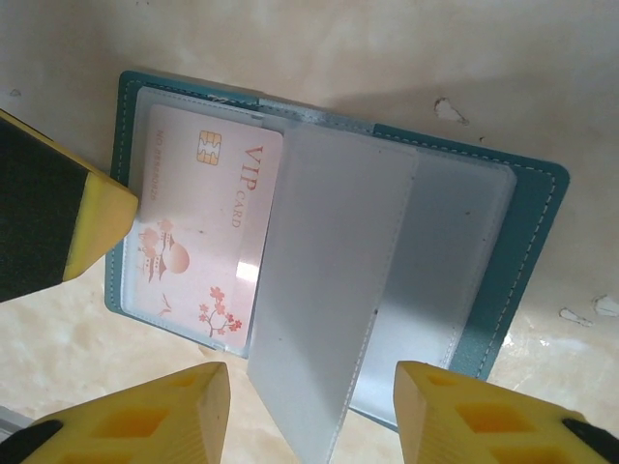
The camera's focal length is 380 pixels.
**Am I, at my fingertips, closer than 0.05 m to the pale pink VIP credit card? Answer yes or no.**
no

